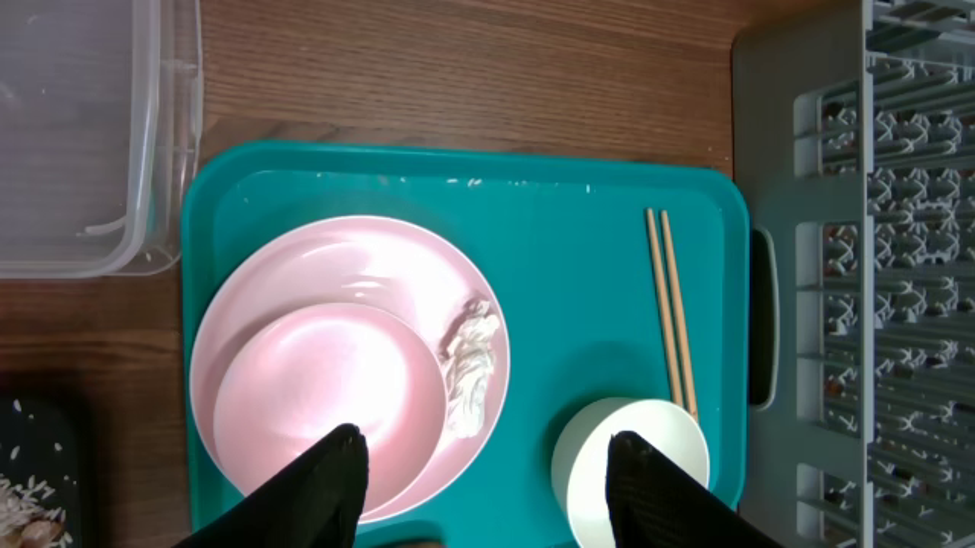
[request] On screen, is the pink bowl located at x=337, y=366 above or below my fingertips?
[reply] above
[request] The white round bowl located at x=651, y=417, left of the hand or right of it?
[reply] right
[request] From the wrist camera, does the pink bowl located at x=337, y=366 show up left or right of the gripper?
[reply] left
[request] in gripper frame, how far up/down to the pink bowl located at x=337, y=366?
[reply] down by 4.3 inches
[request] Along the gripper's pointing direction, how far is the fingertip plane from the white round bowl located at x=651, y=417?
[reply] approx. 7.6 inches
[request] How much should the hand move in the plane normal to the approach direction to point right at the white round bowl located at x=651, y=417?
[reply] right by 4.4 inches, down by 6.6 inches
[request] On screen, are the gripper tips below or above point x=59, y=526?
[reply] above
